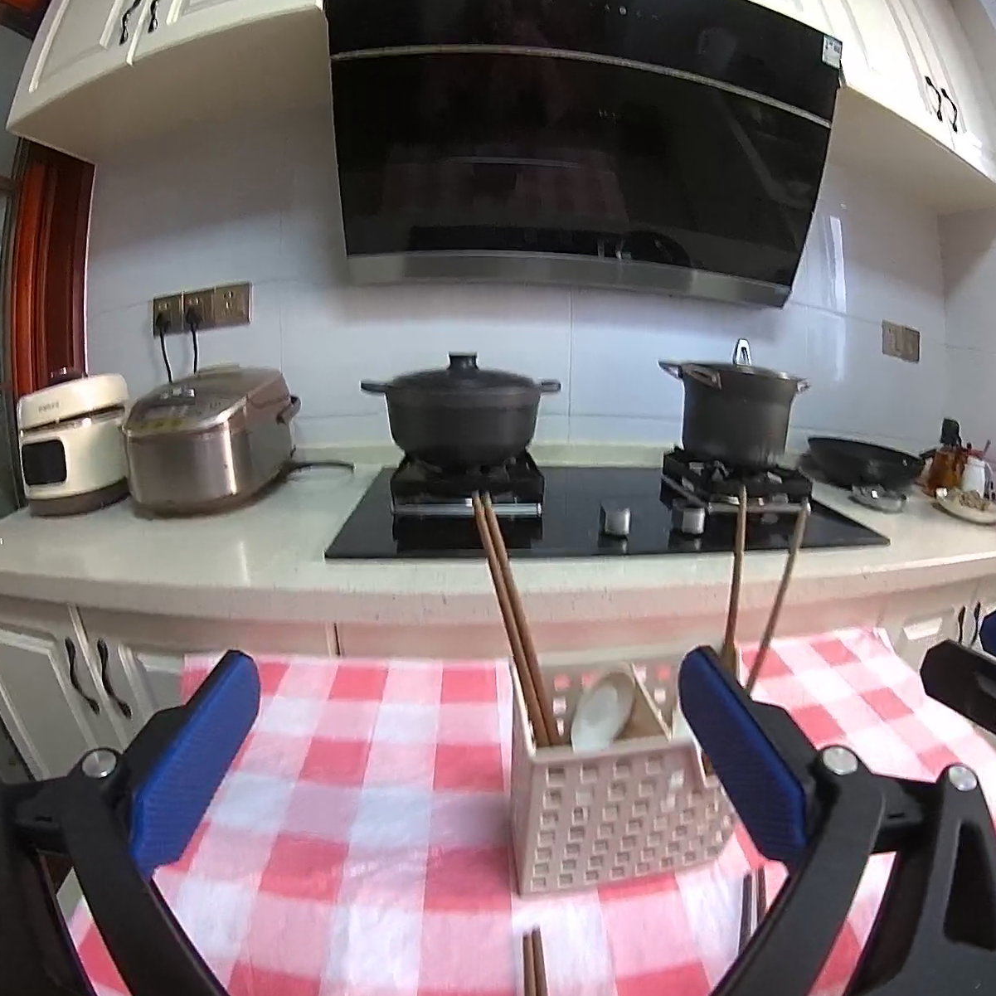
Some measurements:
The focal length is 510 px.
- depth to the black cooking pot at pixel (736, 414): 27.7 inches
